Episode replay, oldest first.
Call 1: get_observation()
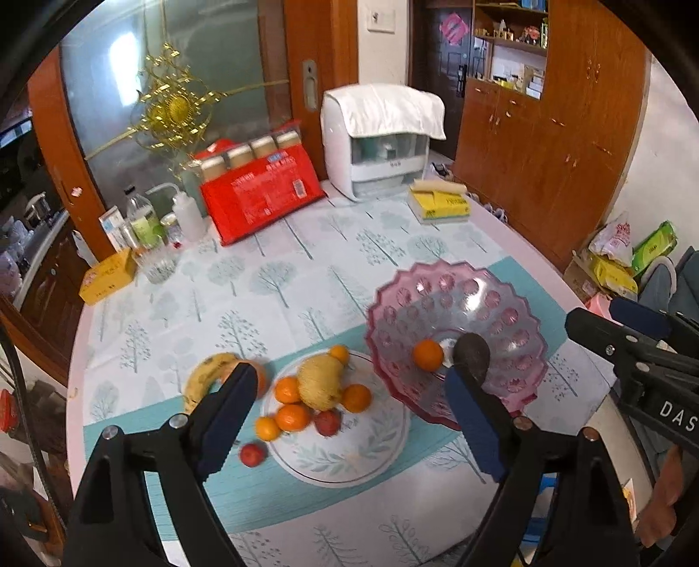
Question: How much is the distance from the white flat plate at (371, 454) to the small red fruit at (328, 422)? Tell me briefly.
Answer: 2.9 inches

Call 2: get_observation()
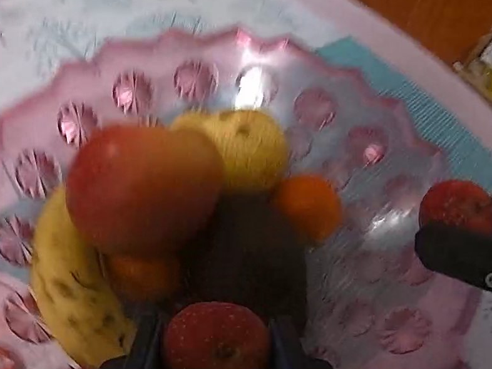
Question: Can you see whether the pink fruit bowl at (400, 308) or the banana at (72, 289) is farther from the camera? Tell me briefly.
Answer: Farther: the pink fruit bowl

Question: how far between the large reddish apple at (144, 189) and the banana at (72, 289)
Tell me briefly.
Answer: 2.1 inches

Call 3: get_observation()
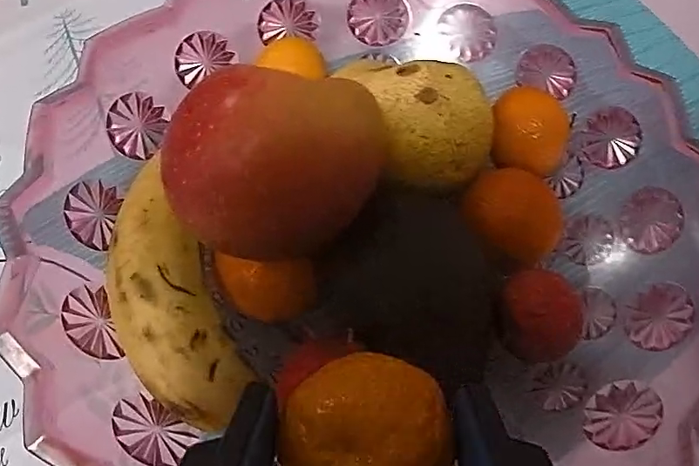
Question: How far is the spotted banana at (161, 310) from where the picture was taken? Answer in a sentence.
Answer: It's 6.0 inches away.

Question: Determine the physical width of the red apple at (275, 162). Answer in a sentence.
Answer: It's about 2.6 inches across.

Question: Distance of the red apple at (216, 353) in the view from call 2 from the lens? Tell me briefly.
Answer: Estimated at 4.0 inches.

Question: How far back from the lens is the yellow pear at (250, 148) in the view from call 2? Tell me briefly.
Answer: Looks like 7.4 inches.

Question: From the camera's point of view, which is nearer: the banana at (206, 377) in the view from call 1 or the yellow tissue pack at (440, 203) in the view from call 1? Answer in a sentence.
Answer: The banana is the nearer one.

